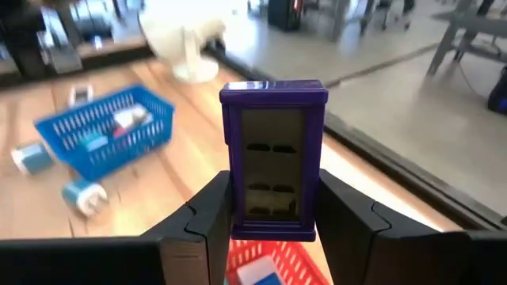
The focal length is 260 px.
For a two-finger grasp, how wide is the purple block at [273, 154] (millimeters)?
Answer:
33mm.
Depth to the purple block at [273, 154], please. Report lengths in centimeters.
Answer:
9.5cm.
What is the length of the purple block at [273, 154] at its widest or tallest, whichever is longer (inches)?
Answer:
2.4in.
